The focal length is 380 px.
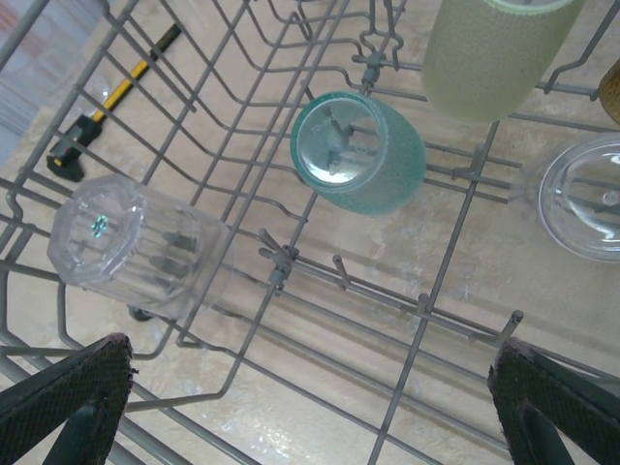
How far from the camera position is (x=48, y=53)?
538mm

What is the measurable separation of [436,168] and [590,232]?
0.423 ft

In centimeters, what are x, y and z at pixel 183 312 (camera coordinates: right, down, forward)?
(-8.3, 5.5, 25.4)

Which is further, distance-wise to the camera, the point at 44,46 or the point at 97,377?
the point at 44,46

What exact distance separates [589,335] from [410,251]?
0.127 m

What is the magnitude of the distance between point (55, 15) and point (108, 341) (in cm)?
64.6

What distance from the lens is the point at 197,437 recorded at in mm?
287

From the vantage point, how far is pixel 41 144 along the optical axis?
222 mm

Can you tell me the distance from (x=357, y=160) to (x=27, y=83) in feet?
1.874

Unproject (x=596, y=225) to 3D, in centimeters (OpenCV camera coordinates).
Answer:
(12.5, -0.2, 16.4)

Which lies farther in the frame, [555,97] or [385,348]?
[555,97]

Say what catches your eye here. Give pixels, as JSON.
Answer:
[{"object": "clear faceted cup", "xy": [137, 247]}]

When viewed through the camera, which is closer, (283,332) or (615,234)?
(615,234)

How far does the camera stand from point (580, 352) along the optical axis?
24.5 centimetres

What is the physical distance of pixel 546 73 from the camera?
12.34 inches

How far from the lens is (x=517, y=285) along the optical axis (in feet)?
0.880

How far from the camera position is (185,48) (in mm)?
463

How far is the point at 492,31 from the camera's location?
0.676 feet
